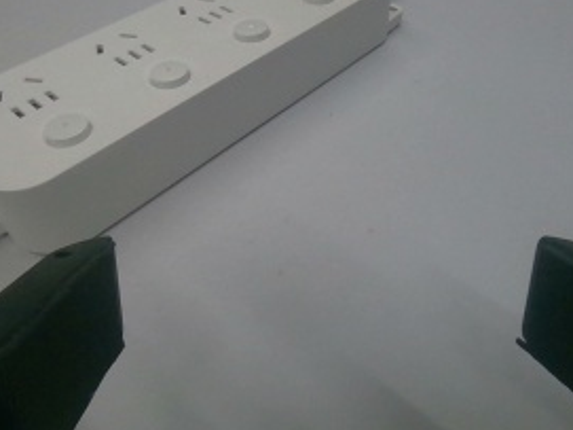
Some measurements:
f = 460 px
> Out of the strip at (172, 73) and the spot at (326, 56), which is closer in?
The strip at (172, 73) is closest.
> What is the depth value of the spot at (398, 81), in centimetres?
Roughly 21.8 centimetres.
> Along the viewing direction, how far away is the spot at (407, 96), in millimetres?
Looks like 211 millimetres.
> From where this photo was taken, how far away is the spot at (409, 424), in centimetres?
11.9 centimetres from the camera.
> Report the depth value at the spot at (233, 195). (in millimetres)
Looks like 171 millimetres.
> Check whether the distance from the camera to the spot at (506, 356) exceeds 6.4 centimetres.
yes
